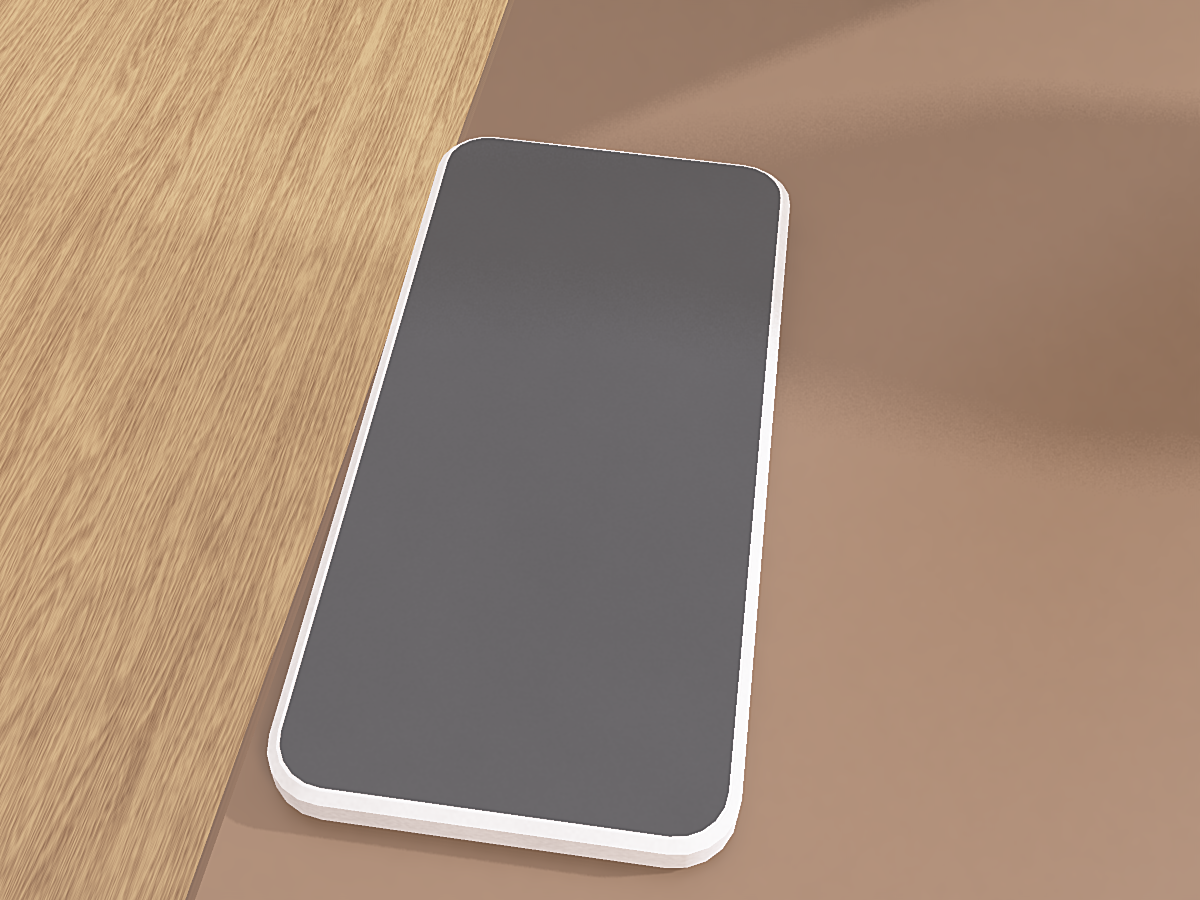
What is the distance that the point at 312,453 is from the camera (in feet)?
4.594

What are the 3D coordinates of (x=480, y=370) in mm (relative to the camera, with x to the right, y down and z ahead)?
(-21, -14, 258)

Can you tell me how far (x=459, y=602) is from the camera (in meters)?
0.229

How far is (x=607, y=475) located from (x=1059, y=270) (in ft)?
0.349

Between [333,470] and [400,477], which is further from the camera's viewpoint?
[333,470]

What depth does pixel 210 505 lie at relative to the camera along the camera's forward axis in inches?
53.57

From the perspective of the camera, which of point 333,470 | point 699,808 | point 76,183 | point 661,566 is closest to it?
point 699,808

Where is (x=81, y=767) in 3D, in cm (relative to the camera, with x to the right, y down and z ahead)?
(-42.3, 25.9, 120.1)

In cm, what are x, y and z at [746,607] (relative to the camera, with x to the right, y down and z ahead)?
(2.3, 2.5, 23.1)

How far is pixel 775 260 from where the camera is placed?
27.7cm

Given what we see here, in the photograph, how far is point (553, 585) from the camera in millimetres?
232

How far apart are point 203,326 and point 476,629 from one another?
1.332 m

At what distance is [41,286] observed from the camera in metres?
1.520

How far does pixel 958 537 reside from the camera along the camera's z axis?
0.250 meters

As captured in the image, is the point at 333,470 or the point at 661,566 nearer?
the point at 661,566

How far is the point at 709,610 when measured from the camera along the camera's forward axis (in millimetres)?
230

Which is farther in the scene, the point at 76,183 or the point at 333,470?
the point at 76,183

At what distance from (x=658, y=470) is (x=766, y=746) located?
4.9 cm

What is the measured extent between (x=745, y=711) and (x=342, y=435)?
4.018 ft

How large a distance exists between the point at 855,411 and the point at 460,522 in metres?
0.076

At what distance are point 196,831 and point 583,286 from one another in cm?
101.1

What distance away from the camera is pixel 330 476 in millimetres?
1385

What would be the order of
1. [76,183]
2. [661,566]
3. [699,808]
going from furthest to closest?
[76,183], [661,566], [699,808]
